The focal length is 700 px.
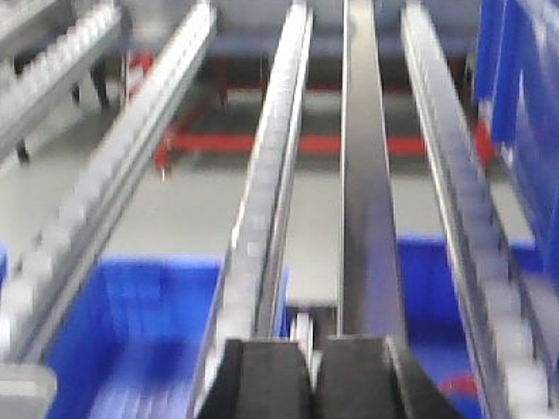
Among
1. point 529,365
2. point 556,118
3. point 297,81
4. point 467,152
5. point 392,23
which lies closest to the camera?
point 529,365

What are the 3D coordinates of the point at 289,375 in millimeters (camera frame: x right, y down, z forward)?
(2, 25, 105)

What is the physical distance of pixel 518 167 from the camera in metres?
0.574

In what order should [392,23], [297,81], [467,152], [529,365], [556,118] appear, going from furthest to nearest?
[392,23], [297,81], [467,152], [556,118], [529,365]

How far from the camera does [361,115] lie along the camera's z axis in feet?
2.324

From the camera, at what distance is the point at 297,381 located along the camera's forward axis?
0.103 metres

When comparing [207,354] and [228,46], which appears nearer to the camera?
[207,354]

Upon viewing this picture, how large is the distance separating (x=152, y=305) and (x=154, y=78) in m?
0.554

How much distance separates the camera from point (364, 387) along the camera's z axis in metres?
0.103

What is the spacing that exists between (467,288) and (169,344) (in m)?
0.895

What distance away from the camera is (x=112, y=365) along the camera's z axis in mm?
1240

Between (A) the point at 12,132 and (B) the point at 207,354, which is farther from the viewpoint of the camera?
(A) the point at 12,132

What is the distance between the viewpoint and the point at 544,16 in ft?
1.462

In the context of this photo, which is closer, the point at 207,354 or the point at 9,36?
the point at 207,354

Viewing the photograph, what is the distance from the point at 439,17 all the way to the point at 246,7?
0.281m

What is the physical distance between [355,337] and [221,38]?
95.7 centimetres

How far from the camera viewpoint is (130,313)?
126.8cm

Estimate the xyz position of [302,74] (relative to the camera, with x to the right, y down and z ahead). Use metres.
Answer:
(0.027, -0.159, 0.823)

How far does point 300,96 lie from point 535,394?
18.27 inches

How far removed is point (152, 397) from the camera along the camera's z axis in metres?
1.164

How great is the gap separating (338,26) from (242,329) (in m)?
0.684

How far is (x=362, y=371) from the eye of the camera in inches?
4.22

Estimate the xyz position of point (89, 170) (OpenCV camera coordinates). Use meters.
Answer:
(-0.168, -0.035, 0.632)
